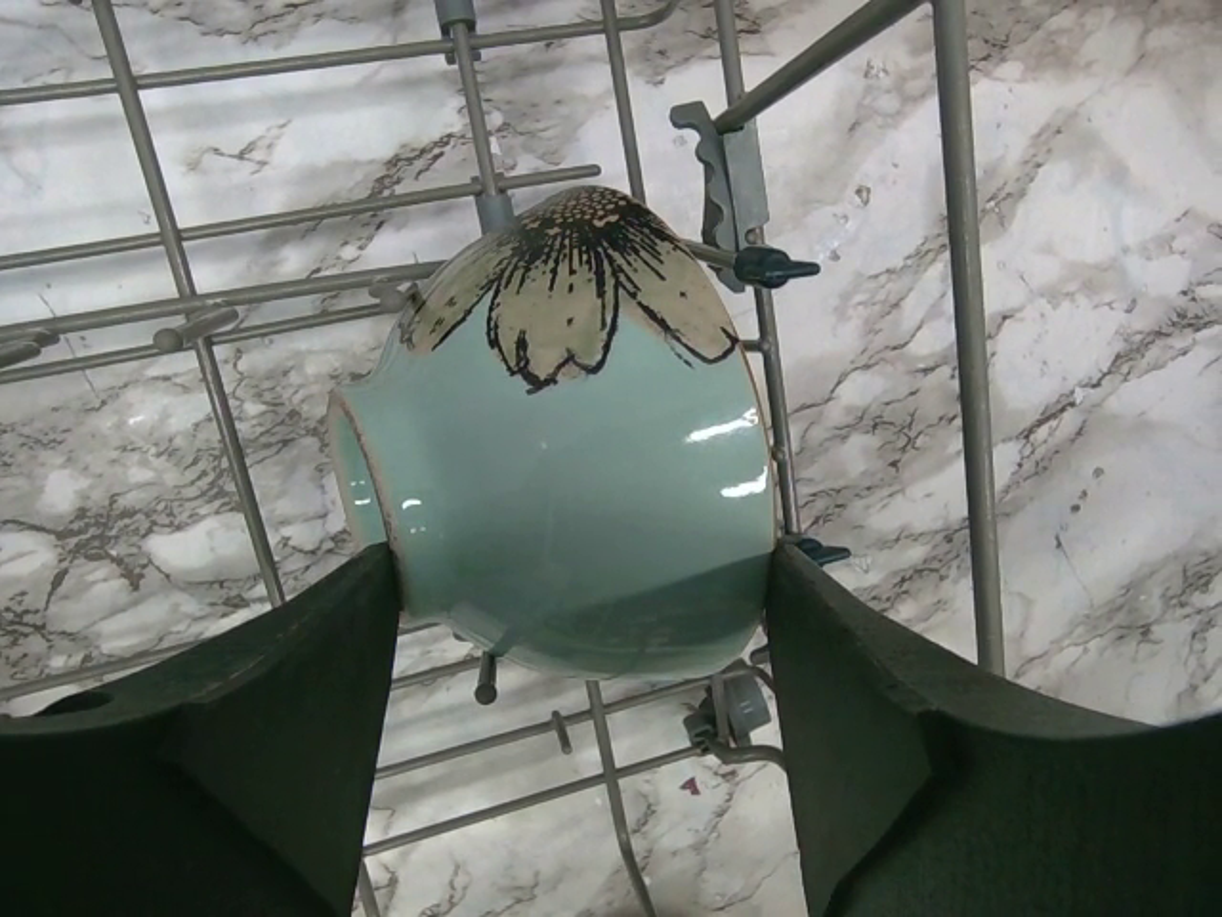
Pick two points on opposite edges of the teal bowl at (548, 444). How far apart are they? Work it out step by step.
Physical size ≈ 10.1 cm
Edges: (447, 265), (689, 674)
Size in pixels = √((689 − 447)² + (674 − 265)²) = 475 px
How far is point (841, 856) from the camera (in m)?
0.091
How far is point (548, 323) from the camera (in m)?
0.144
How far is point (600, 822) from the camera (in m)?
0.301
